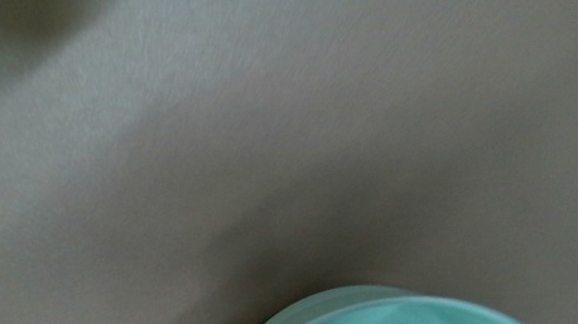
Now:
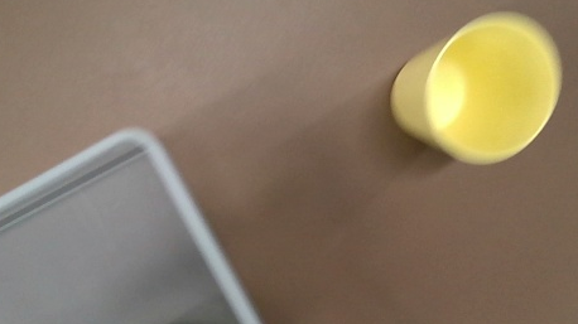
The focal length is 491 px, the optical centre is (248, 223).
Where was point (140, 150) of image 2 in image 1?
out of view
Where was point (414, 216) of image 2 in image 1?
out of view
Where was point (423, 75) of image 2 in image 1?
out of view
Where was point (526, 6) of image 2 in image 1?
out of view
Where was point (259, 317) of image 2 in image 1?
out of view
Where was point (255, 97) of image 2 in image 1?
out of view
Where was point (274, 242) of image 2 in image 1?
out of view
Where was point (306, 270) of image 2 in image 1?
out of view
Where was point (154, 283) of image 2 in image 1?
out of view
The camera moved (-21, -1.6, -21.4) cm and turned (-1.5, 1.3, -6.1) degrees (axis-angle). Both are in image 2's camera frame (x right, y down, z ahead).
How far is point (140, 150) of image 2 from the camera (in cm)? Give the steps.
Same point in image 1: out of view, so can't triangulate
Estimated depth ≈ 33.8 cm
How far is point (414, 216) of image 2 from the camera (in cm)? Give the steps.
Same point in image 1: out of view, so can't triangulate
Estimated depth ≈ 36.7 cm
